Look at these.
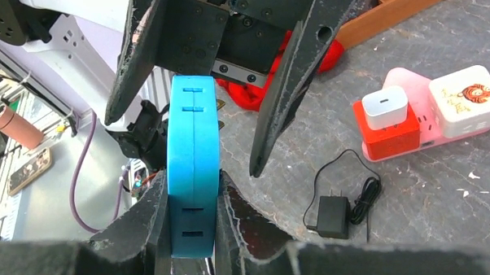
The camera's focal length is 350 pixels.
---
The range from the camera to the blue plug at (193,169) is 110 mm.
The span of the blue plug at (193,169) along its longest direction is 69 mm.
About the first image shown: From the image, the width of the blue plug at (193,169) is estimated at 17 mm.
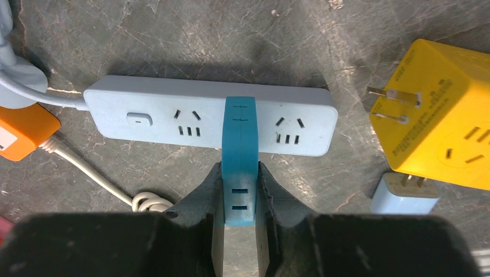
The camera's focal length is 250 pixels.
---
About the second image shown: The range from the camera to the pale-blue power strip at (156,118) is 176 mm.
